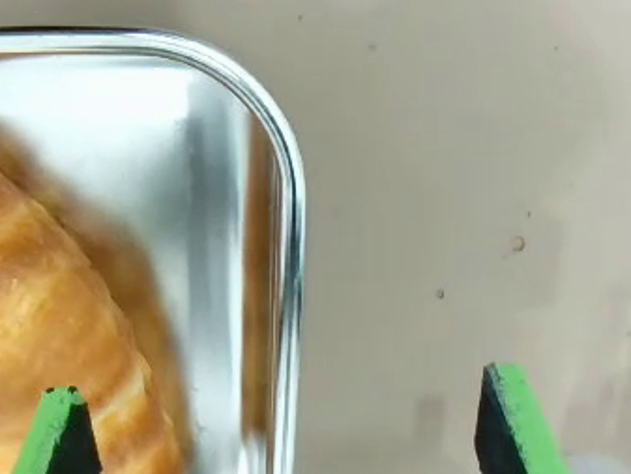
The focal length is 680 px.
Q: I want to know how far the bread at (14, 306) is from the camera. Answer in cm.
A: 14.9 centimeters
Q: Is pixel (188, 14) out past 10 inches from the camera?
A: no
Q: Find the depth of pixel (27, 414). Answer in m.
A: 0.149 meters
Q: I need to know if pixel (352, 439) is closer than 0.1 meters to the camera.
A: no
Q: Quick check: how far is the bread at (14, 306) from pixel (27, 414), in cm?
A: 2.7 centimeters
